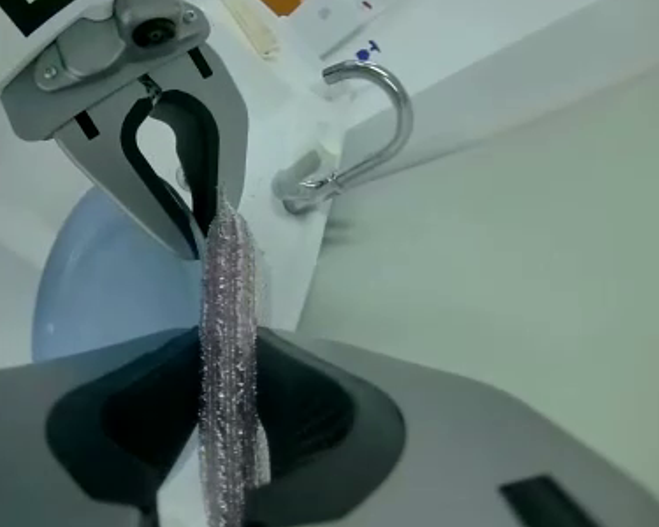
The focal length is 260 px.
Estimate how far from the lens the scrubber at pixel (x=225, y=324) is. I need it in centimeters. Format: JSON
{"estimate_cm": 9.8}
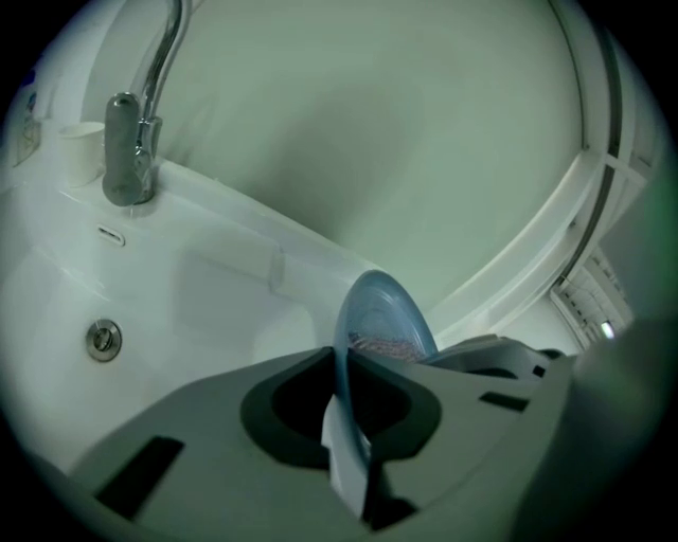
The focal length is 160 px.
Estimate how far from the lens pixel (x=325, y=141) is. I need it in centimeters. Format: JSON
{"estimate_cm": 28.6}
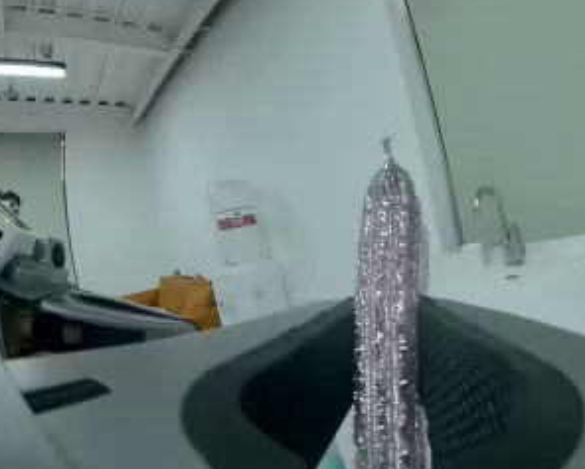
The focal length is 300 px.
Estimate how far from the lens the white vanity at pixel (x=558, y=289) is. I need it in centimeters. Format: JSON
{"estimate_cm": 60.4}
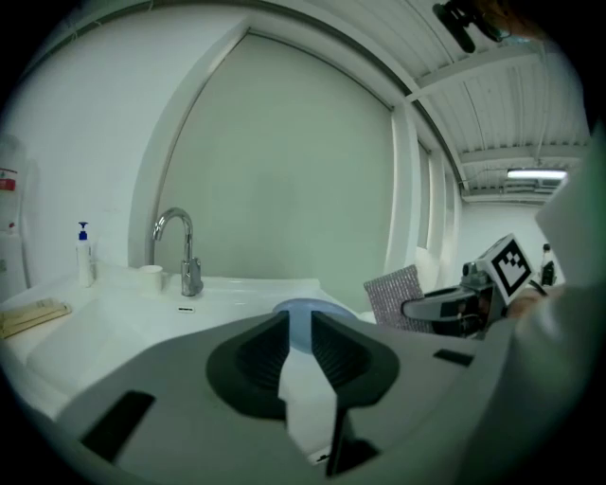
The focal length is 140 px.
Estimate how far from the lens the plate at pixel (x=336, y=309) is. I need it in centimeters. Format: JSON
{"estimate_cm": 44.6}
